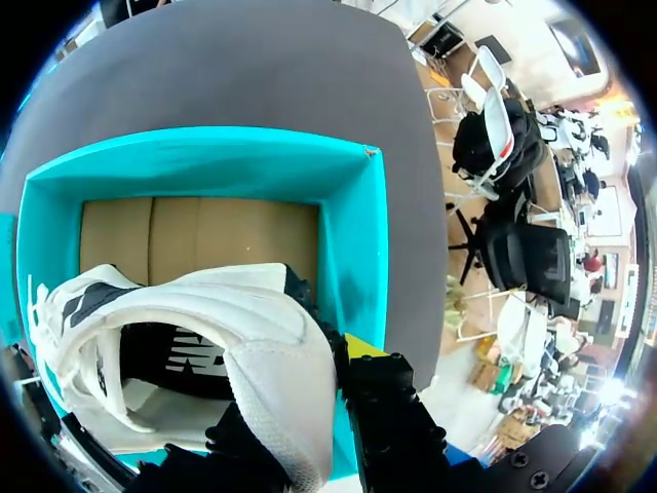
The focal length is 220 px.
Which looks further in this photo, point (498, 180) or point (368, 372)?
point (498, 180)

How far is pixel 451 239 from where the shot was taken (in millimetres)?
1350

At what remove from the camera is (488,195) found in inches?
36.66

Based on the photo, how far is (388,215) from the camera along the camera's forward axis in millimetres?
304

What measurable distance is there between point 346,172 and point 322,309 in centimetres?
15.6

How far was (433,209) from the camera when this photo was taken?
0.34 m

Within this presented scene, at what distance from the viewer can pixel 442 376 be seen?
1352 mm

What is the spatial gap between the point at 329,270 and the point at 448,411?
7.300 feet

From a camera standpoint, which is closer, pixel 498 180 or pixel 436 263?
pixel 436 263

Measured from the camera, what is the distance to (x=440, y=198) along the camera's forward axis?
343mm

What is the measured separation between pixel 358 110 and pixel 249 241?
0.863 feet

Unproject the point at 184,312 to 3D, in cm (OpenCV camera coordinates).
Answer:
(-5.6, 2.4, 7.0)

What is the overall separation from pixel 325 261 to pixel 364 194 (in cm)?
10.7

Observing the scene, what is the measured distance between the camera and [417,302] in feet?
1.05

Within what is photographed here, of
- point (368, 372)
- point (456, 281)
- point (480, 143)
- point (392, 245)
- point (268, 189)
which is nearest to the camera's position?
point (368, 372)

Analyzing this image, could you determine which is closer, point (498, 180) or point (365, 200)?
point (365, 200)

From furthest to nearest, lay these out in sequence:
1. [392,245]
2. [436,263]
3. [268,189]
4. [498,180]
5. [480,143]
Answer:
[498,180] > [480,143] > [436,263] > [392,245] > [268,189]

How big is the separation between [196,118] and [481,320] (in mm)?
2166

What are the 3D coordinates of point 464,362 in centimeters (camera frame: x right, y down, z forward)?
(120.2, 96.5, 143.9)

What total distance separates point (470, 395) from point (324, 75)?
2653mm

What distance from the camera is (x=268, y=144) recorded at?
0.398 ft

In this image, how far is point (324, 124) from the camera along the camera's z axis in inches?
10.84

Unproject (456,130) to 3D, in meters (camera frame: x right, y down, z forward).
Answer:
(1.144, -1.067, 1.453)
